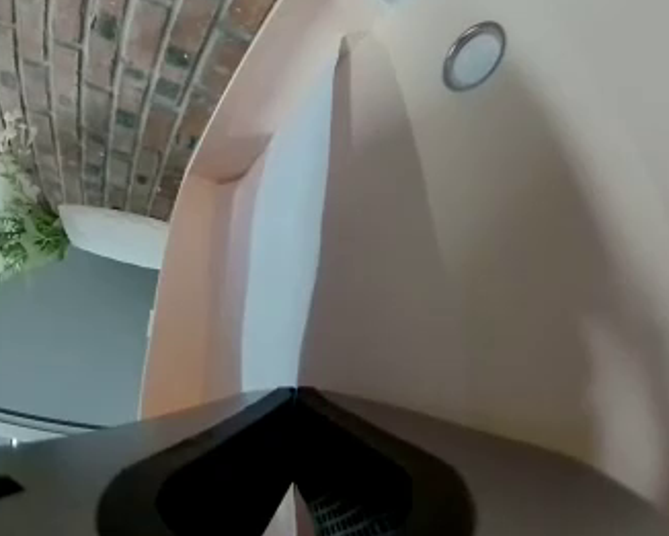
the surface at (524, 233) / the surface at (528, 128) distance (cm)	3
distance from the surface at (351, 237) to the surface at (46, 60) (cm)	57
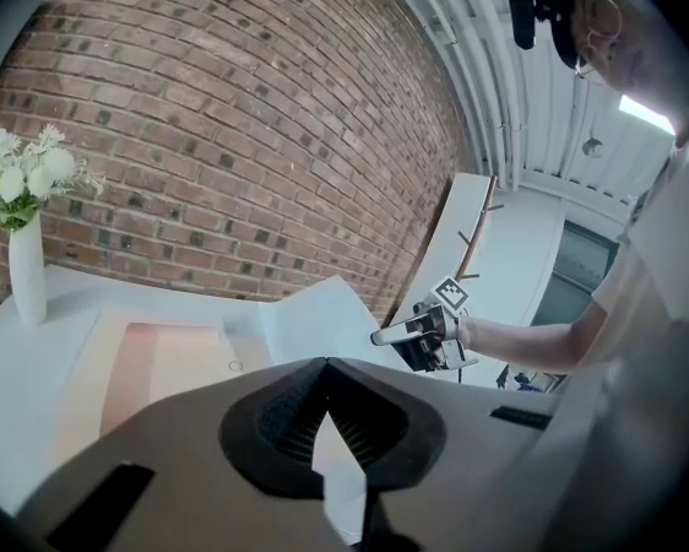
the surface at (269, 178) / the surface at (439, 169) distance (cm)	121
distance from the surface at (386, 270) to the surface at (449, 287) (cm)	85
